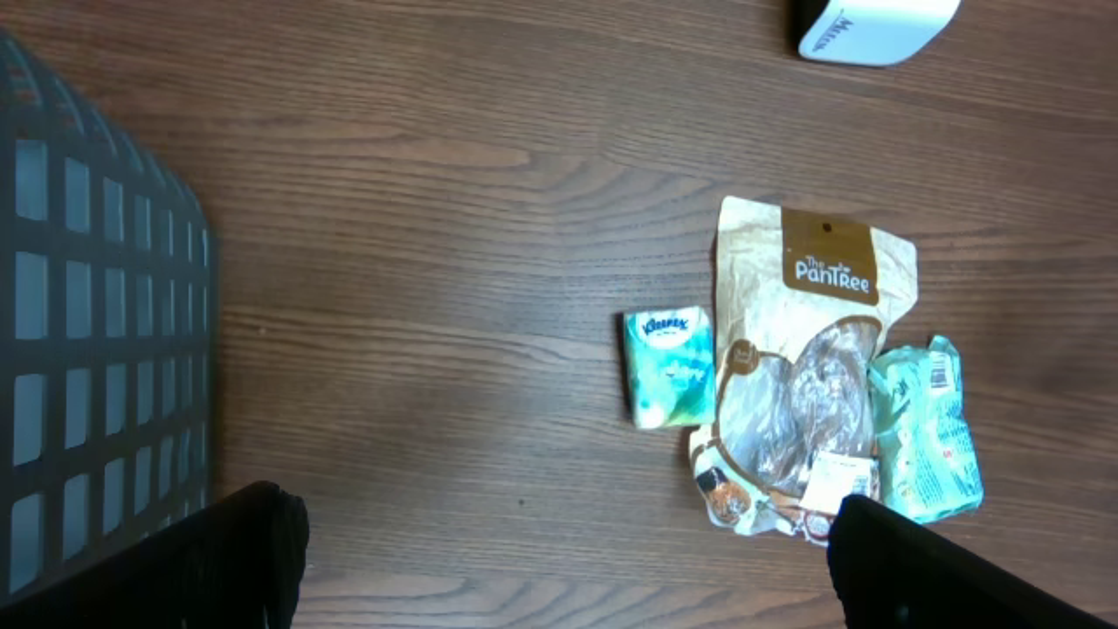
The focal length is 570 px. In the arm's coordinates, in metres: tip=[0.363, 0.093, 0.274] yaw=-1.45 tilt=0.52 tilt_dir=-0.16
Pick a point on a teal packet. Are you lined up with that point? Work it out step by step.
Teal packet: pixel (926, 446)
Spot straight below the gripper: (493, 386)
Error right in the image ≈ 0.298 m
Error up in the image ≈ -0.041 m
Image right, in the arm's axes = (cos(yaw), sin(yaw)) = (cos(-1.45), sin(-1.45)) = (0.121, -0.993)
Image up, in the arm's axes = (-sin(yaw), cos(yaw)) = (0.993, 0.121)
Move = error right × image right + error up × image up = 0.298 × (0.121, -0.993) + (-0.041) × (0.993, 0.121) = (-0.005, -0.301) m
Goal = tip + move = (0.363, 0.093) + (-0.005, -0.301) = (0.358, -0.208) m
Length of the move = √((-0.005)² + (-0.301)²) = 0.301 m
Lined up (within 0.02 m)? 0.301 ≥ 0.02, so no
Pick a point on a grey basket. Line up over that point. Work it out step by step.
Grey basket: pixel (107, 238)
Spot straight below the gripper: (493, 386)
Error right in the image ≈ -0.146 m
Error up in the image ≈ 0.066 m
Image right, in the arm's axes = (cos(yaw), sin(yaw)) = (cos(-1.45), sin(-1.45)) = (0.121, -0.993)
Image up, in the arm's axes = (-sin(yaw), cos(yaw)) = (0.993, 0.121)
Move = error right × image right + error up × image up = -0.146 × (0.121, -0.993) + 0.066 × (0.993, 0.121) = (0.048, 0.153) m
Goal = tip + move = (0.363, 0.093) + (0.048, 0.153) = (0.411, 0.246) m
Length of the move = √(0.048² + 0.153²) = 0.160 m
Lined up before the move (within 0.02 m)? 0.160 ≥ 0.02, so no
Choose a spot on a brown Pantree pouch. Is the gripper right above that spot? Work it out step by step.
Brown Pantree pouch: pixel (816, 273)
Spot straight below the gripper: (493, 386)
Error right in the image ≈ 0.214 m
Error up in the image ≈ 0.077 m
Image right, in the arm's axes = (cos(yaw), sin(yaw)) = (cos(-1.45), sin(-1.45)) = (0.121, -0.993)
Image up, in the arm's axes = (-sin(yaw), cos(yaw)) = (0.993, 0.121)
Move = error right × image right + error up × image up = 0.214 × (0.121, -0.993) + 0.077 × (0.993, 0.121) = (0.102, -0.203) m
Goal = tip + move = (0.363, 0.093) + (0.102, -0.203) = (0.465, -0.110) m
Length of the move = √(0.102² + (-0.203)²) = 0.227 m
Lined up (within 0.02 m)? 0.227 ≥ 0.02, so no
